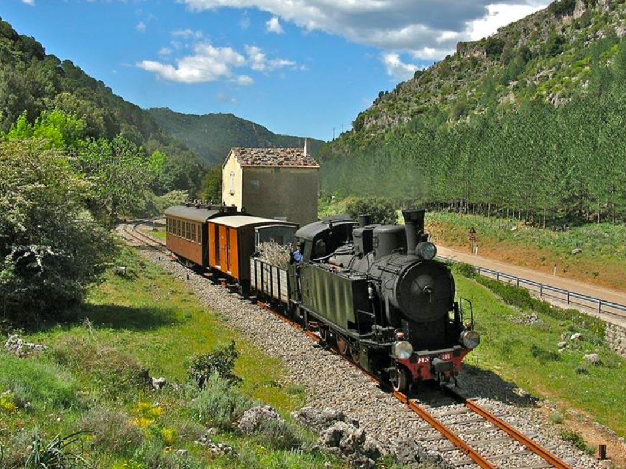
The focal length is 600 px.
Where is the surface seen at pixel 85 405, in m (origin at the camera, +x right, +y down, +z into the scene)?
(-3.27, 2.47, 8.75)

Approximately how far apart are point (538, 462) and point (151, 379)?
7056 mm

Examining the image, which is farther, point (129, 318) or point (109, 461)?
point (129, 318)

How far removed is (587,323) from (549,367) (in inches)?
355

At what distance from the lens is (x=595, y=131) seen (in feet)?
171

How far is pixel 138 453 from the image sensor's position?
6806 mm

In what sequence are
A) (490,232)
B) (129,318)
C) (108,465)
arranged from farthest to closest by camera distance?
(490,232) → (129,318) → (108,465)

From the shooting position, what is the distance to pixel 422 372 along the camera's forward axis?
1260 cm

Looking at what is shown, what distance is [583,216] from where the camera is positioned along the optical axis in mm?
53645

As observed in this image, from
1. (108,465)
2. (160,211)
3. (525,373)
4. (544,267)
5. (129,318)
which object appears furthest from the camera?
(160,211)

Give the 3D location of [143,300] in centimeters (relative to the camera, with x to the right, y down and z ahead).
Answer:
(-622, 241, 2223)

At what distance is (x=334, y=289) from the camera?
14.5 meters

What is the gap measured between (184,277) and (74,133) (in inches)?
1112

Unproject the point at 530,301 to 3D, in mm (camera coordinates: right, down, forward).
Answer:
(10206, 3139, 28135)

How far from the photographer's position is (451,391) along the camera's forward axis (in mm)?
12837

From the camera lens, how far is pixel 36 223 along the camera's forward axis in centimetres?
1740

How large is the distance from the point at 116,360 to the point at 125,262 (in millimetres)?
19183

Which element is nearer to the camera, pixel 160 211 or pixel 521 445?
pixel 521 445

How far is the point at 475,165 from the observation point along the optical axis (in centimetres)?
5891

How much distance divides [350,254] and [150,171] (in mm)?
34892

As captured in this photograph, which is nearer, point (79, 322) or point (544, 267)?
point (79, 322)

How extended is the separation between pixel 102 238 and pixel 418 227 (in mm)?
10346

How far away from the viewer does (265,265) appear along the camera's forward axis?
2089 centimetres
